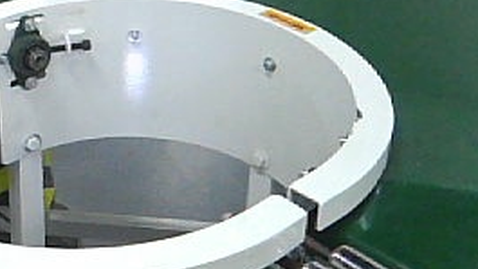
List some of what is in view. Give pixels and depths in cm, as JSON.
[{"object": "white inner ring guard", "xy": [275, 92], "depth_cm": 119.1}]
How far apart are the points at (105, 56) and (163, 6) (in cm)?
11.3
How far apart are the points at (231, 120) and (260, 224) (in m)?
0.488
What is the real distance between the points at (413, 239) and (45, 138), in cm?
59.8
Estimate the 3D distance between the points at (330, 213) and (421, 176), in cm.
16.4
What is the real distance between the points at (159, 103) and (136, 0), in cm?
16.2
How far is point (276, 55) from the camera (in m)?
1.164
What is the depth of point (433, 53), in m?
1.183
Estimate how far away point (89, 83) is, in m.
1.292
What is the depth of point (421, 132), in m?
1.006
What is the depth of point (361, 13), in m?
1.288
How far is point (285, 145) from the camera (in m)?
1.195
